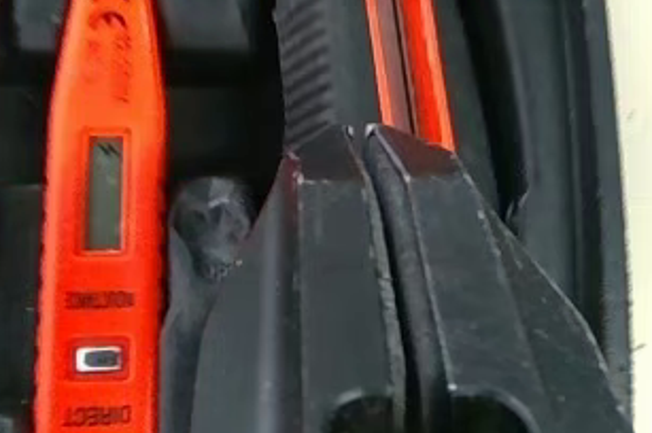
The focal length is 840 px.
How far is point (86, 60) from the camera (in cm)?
12.7
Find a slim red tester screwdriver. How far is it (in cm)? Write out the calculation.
Position in the image: (96, 238)
Edges: (49, 145), (165, 147)
Span in the image = √((165 − 49)² + (147 − 145)²) = 116 px
Real span ≈ 1.7 cm
Distance from the camera = focal length × real span / span in the image = 840 × 1.7 / 116 = 12.3 cm
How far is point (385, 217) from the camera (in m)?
0.07
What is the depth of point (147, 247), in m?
0.12
